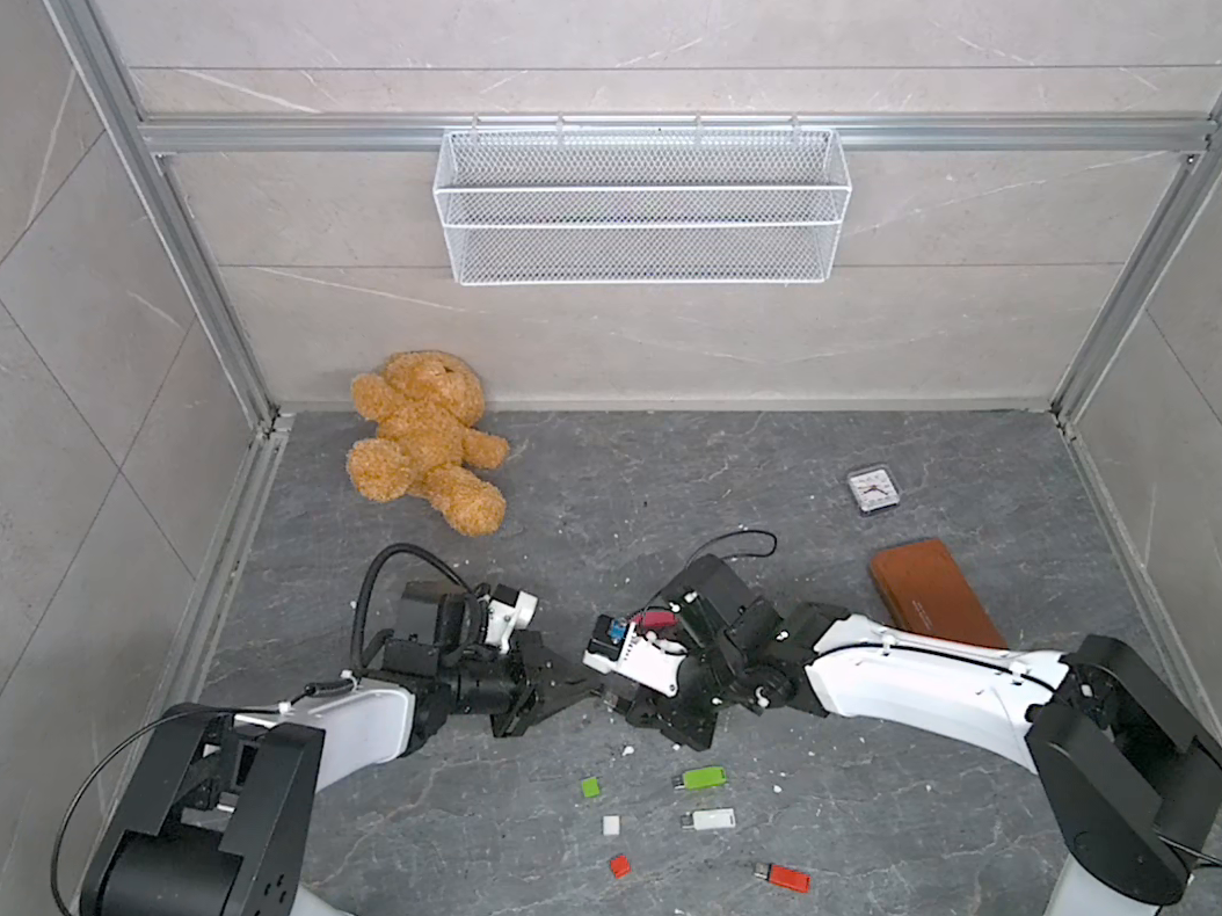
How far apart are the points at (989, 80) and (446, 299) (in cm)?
69.4
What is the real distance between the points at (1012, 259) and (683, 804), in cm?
78.5
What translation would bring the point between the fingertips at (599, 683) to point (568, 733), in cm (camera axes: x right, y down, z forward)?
-3.6, 6.7, 5.2
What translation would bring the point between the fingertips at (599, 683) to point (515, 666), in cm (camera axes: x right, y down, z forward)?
-7.9, -3.1, -5.9
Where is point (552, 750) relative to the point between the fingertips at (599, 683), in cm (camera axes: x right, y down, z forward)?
-5.2, 8.1, 3.8
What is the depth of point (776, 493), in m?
1.137
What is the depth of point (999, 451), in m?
1.188
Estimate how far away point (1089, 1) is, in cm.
84.9
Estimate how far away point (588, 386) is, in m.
1.240
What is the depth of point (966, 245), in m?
1.064
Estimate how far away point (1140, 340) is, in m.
1.117
